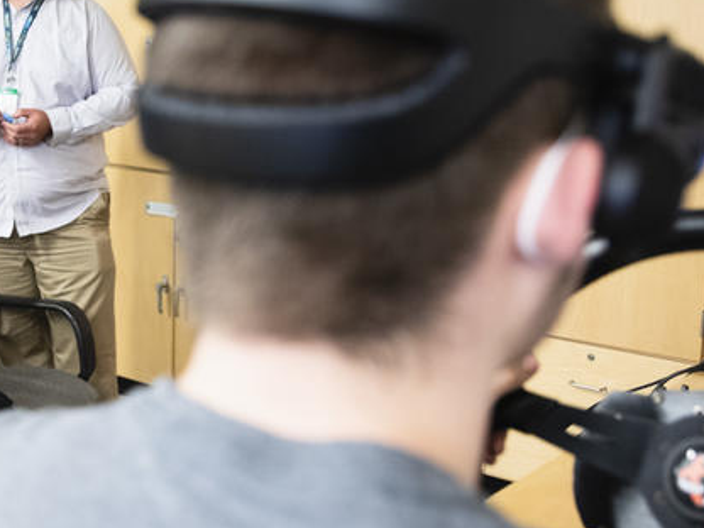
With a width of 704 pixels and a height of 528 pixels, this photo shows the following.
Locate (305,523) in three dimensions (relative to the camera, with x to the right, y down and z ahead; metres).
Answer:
(-0.02, 0.10, 0.45)

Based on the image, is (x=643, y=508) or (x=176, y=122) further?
(x=643, y=508)

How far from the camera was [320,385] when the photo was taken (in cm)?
51

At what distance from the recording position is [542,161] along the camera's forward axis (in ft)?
1.72

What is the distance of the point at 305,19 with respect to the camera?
1.51 feet

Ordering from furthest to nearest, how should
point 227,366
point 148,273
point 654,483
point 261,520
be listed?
point 148,273 > point 654,483 > point 227,366 > point 261,520

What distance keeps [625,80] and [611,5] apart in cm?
4

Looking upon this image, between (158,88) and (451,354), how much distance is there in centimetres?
18

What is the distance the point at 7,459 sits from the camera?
0.52m

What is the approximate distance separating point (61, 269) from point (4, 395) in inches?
44.4

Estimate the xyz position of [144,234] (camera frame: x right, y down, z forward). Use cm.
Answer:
(-73, -10, 382)

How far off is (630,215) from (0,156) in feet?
9.63

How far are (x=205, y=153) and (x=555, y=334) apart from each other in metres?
2.81

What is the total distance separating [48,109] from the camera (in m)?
3.21

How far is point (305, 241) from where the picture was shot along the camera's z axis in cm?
50

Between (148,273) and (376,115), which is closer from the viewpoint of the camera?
(376,115)

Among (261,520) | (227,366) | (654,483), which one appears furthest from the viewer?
(654,483)

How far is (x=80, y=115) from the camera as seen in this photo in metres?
3.22

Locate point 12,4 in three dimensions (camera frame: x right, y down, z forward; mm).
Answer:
(-1053, -810, 3306)

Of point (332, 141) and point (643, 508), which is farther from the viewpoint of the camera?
point (643, 508)

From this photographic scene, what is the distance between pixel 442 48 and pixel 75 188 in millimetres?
2962

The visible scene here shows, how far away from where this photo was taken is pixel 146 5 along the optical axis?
516 mm

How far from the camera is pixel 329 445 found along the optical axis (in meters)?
0.48
